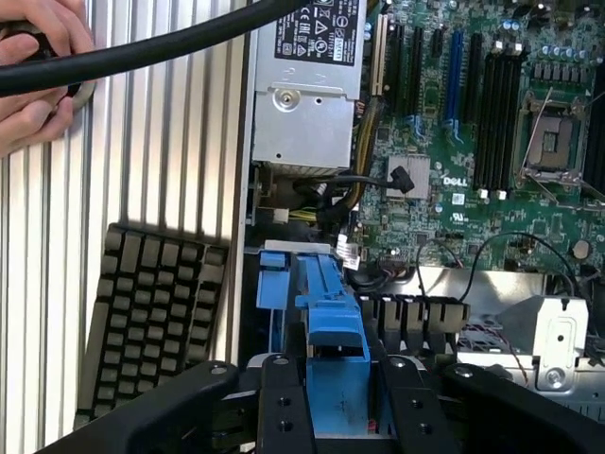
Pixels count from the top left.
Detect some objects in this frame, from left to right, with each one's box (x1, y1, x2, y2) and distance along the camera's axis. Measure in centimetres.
1. silver power supply: [252, 0, 366, 175]; 23.3 cm
2. blue plastic bracket: [256, 252, 290, 310]; 25.2 cm
3. blue plastic bracket: [296, 255, 371, 435]; 11.5 cm
4. green motherboard: [351, 0, 605, 271]; 39.1 cm

